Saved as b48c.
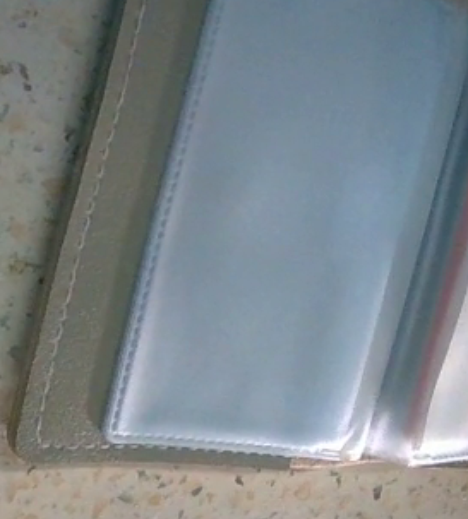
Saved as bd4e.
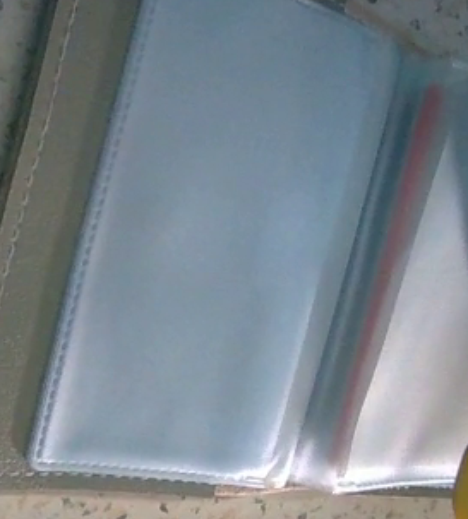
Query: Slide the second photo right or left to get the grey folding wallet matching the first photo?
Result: Right.
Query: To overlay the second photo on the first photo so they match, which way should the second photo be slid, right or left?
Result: Right.
